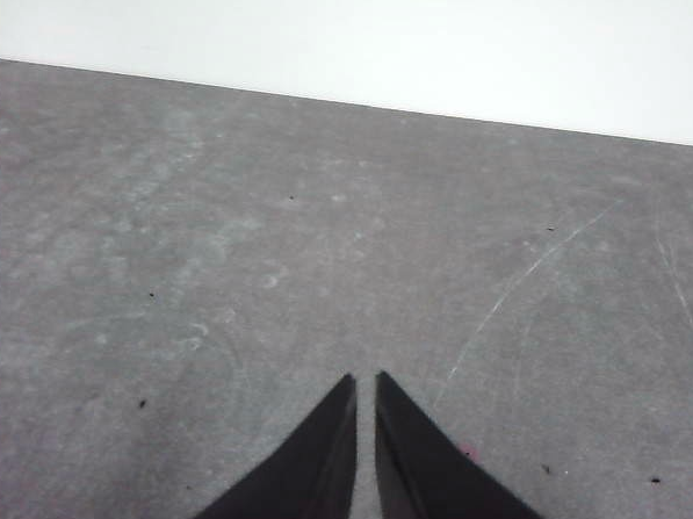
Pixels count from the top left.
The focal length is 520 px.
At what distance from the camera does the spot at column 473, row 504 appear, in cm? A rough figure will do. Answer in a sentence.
Seen from the camera, the spot at column 473, row 504 lies at a depth of 7 cm.

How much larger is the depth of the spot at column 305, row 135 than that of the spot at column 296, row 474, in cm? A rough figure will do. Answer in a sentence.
The depth of the spot at column 305, row 135 exceeds that of the spot at column 296, row 474 by 51 cm.

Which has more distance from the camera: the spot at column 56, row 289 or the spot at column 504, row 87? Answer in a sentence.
From the camera's viewpoint, the farther of the spot at column 504, row 87 and the spot at column 56, row 289 is the spot at column 504, row 87.

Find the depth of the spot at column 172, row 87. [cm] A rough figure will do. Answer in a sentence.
The camera is separated from the spot at column 172, row 87 by 68 cm.

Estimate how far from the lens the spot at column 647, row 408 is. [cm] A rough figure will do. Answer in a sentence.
Along the camera's viewing axis, the spot at column 647, row 408 is 29 cm out.

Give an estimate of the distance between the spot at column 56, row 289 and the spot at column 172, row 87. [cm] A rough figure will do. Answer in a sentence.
The estimated distance from the spot at column 172, row 87 to the spot at column 56, row 289 is 43 cm.

